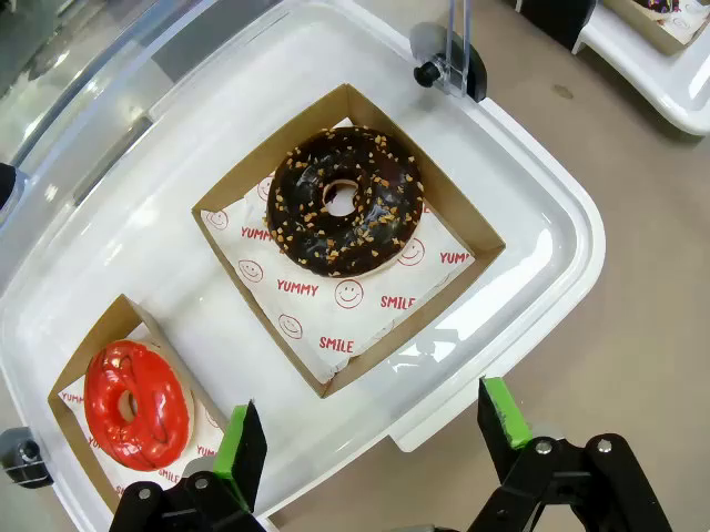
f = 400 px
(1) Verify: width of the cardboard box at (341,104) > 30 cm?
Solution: no
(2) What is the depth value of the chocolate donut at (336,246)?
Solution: Somewhere near 21.3 cm.
